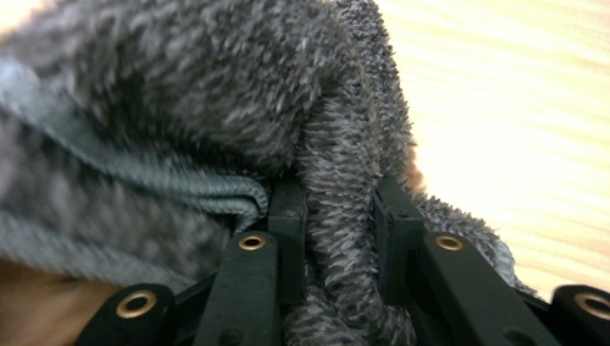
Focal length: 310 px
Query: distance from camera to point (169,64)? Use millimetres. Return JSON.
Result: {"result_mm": 68}
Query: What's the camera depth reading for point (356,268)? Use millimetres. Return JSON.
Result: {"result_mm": 84}
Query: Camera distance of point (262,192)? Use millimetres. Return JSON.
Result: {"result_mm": 91}
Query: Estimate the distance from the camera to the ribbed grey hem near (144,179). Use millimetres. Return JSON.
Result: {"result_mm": 81}
